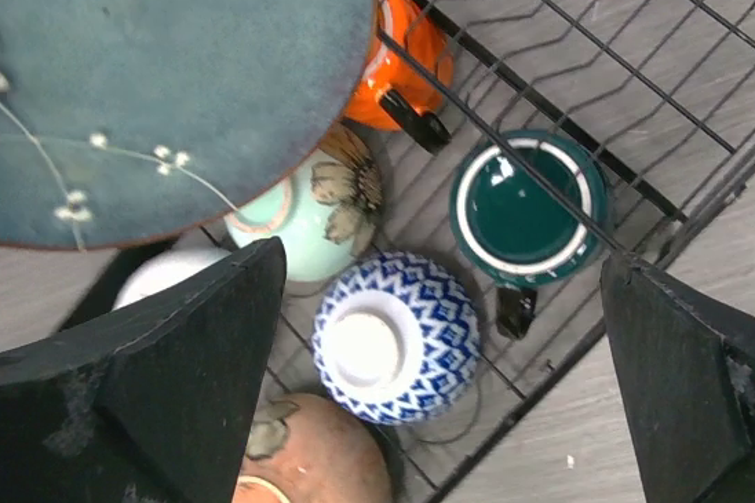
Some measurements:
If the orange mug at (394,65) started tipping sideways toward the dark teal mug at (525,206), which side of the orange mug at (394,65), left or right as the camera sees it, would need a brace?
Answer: right
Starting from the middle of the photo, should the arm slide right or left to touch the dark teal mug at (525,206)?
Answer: right
